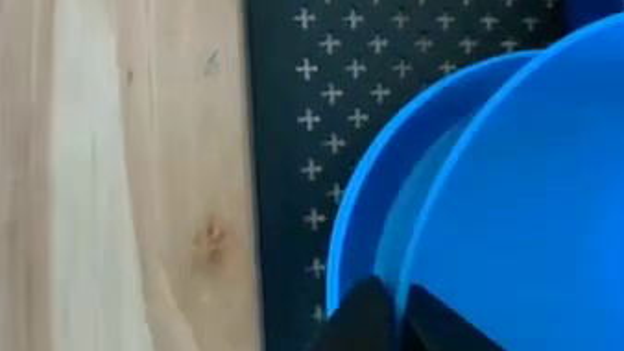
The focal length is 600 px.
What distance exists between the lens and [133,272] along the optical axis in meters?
0.18

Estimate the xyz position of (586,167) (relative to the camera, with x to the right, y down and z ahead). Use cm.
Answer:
(6.3, -0.2, 13.5)

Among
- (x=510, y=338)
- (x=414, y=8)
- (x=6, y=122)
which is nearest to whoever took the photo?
(x=510, y=338)

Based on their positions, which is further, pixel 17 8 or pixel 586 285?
pixel 17 8

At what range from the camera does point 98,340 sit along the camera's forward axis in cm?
18.4

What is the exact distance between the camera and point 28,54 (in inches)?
7.02

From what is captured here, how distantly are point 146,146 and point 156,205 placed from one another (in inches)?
0.72

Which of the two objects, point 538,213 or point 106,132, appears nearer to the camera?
point 538,213

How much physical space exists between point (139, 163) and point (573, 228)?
0.12 metres

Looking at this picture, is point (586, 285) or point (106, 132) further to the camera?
point (106, 132)

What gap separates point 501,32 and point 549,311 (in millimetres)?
107

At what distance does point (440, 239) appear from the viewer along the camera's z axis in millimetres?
127

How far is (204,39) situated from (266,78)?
22mm

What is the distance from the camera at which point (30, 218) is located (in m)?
0.18

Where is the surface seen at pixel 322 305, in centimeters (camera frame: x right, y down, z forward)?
(0.4, 4.3, 19.4)

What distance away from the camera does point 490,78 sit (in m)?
0.14

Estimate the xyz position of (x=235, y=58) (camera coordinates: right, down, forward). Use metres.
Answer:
(-0.023, -0.036, 0.190)

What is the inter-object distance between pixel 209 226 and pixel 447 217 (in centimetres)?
8.8

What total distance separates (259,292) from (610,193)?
0.357 feet

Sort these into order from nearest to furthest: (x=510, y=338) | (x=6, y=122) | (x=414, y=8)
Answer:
(x=510, y=338) → (x=6, y=122) → (x=414, y=8)

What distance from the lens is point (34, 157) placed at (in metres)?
0.18

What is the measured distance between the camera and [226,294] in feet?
0.63

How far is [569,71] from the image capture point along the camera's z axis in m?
0.12
